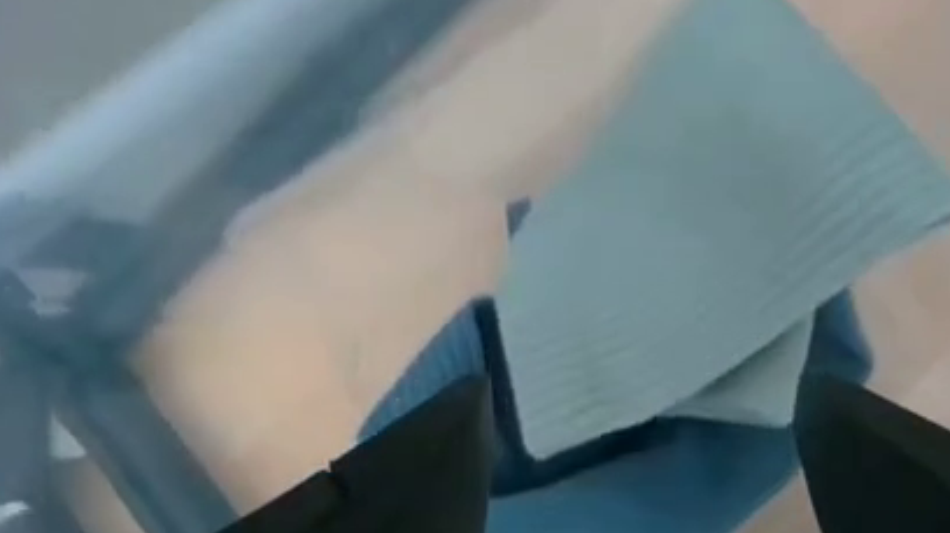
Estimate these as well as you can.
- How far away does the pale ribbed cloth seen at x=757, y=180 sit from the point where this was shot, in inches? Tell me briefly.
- 6.9 inches, roughly.
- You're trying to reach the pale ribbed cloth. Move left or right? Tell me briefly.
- Right, I think.
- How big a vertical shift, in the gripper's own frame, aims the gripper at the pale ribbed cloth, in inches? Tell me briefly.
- 0.6 inches up in the tool frame.
